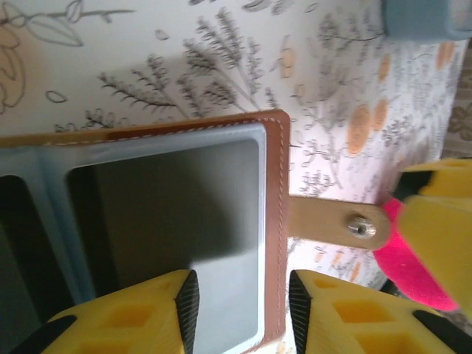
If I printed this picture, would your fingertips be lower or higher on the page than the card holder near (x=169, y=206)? lower
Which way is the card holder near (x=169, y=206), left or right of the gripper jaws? left
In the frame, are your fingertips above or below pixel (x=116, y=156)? below
